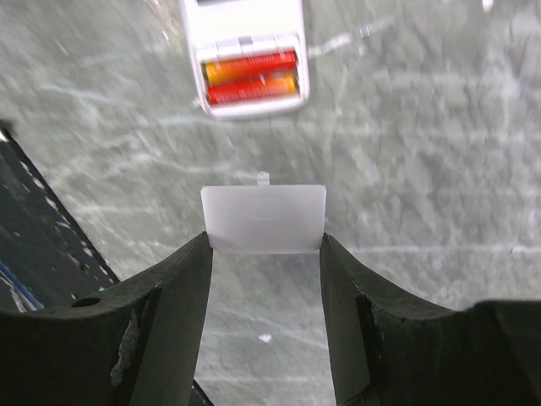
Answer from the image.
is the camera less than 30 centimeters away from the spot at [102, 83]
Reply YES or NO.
YES.
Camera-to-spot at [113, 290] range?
9 centimeters.
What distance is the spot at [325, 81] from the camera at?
17 centimeters.
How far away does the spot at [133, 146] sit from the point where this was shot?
19 centimeters.
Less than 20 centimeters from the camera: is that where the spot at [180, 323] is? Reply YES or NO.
YES.
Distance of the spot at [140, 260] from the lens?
22 centimeters.
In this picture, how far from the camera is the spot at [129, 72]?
17 centimeters.
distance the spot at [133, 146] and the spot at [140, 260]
8 centimeters.
